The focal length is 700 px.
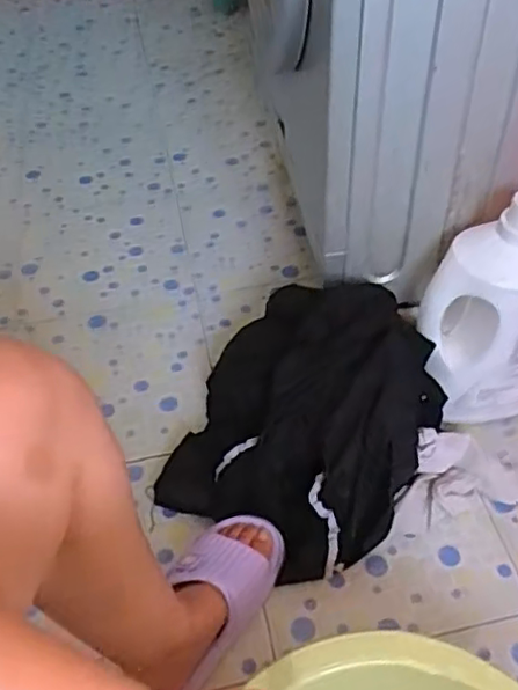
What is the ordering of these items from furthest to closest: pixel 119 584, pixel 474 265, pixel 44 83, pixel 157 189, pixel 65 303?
pixel 44 83
pixel 157 189
pixel 65 303
pixel 474 265
pixel 119 584

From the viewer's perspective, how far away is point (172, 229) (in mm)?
1286

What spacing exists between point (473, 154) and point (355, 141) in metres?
0.143

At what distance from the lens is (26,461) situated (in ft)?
1.509

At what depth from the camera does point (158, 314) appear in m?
1.135

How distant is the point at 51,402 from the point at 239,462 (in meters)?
0.412

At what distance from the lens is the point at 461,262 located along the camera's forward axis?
79.8 centimetres

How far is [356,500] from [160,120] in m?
1.085

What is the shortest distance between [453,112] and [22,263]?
79.3cm

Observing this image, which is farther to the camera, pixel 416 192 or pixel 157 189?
pixel 157 189

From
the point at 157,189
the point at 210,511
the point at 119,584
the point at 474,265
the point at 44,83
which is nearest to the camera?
the point at 119,584

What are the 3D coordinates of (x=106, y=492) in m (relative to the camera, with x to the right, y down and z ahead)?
(-0.114, 0.110, 0.531)

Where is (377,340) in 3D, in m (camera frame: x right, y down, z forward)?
(0.145, -0.006, 0.851)

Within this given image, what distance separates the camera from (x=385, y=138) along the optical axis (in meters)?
0.830

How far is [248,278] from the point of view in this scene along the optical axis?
46.25 inches

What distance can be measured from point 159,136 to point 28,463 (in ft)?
3.972

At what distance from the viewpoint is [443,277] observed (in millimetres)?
815

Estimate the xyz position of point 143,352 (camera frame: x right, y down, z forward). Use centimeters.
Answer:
(-18.0, 1.1, 109.2)

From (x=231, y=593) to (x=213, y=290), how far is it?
553mm

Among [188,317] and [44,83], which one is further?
[44,83]

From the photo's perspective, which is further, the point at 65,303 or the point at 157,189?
the point at 157,189

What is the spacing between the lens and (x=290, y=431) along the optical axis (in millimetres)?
846

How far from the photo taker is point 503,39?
2.409 ft
